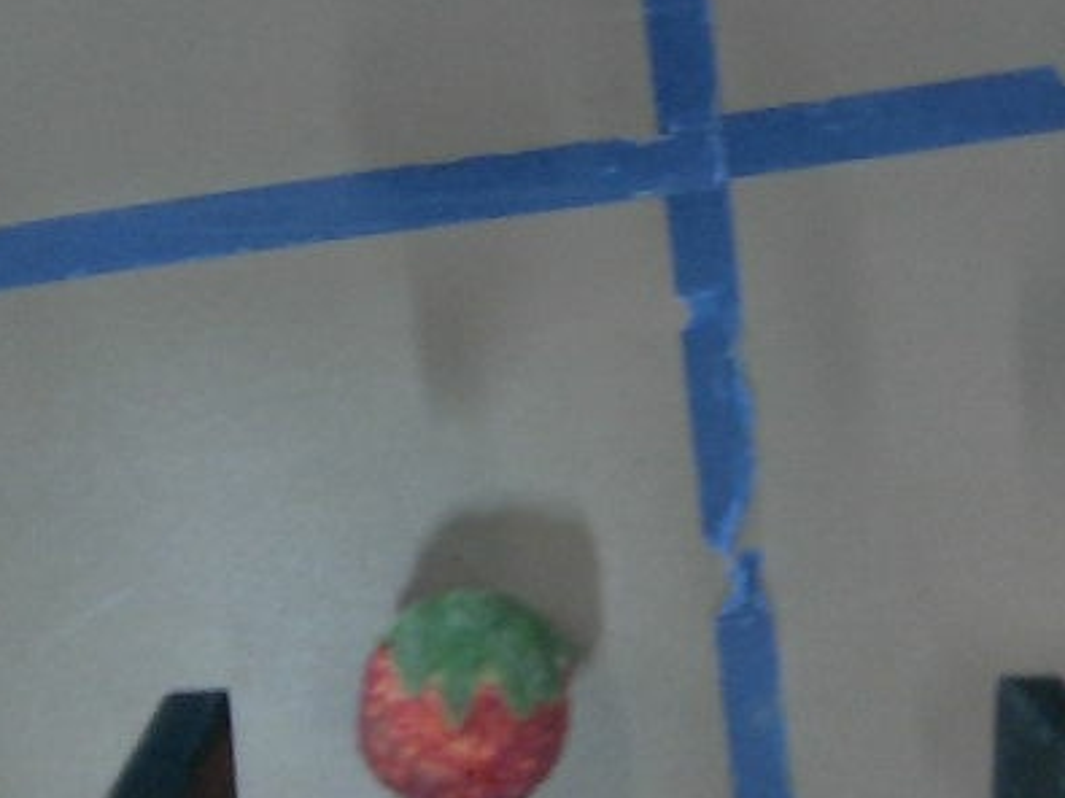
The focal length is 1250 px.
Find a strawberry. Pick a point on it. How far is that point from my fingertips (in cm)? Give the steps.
Where the fingertips would meet: pixel (605, 714), depth ≈ 16.0 cm
Strawberry: pixel (462, 723), depth ≈ 17.4 cm
Forward = object depth - fingertip depth = 17.4 - 16.0 = 1.4 cm
Right of the fingertips ≈ -1.9 cm
Down from the fingertips ≈ 0.6 cm
Distance = √(forward² + right² + down²) = √(1.4² + (-1.9)² + 0.6²) = 2.4 cm
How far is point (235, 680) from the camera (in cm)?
20.5
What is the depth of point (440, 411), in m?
0.196
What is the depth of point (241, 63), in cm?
18.9
